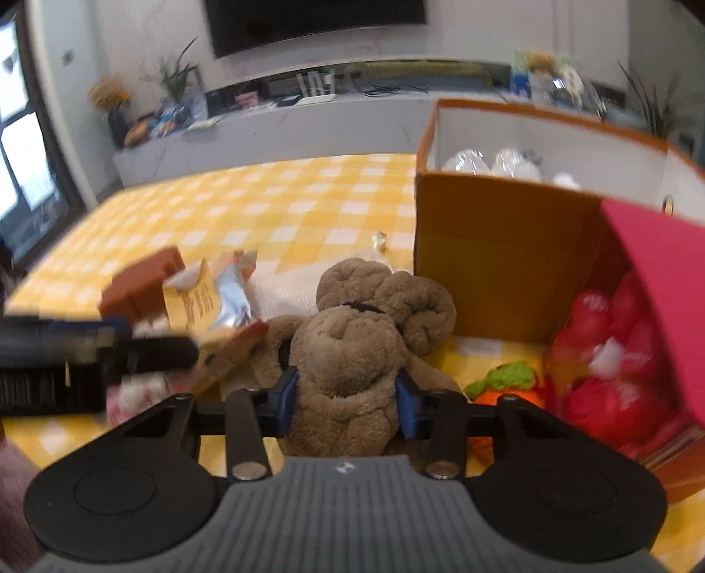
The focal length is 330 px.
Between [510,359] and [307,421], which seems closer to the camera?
[307,421]

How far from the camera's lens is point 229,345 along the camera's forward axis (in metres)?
0.177

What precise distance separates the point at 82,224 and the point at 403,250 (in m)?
0.621

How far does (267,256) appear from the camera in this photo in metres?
0.284

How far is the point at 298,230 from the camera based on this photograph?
30.8cm

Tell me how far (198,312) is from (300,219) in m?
0.160

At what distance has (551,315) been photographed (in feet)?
0.538

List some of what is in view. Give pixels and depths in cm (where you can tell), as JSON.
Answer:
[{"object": "pink box", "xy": [661, 287]}, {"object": "brown plush toy", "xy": [353, 348], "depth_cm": 11.2}, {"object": "orange-and-green carrot toy", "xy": [507, 388]}, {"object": "yellow checked cloth", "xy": [265, 199], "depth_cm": 37.5}, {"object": "orange box", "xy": [485, 247], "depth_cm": 15.1}]

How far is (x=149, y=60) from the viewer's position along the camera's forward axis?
145.1 cm

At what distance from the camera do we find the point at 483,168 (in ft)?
0.839

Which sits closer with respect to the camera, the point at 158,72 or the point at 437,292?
the point at 437,292

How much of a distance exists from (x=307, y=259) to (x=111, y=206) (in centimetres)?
51.7

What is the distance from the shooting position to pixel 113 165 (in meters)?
1.928

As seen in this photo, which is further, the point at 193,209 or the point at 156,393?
the point at 193,209

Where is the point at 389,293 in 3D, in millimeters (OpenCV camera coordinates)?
(21, -4, 166)

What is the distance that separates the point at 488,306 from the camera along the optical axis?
17.6 centimetres

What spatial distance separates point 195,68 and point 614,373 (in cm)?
226.3

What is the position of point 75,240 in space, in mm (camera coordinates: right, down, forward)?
(-484, -107, 432)
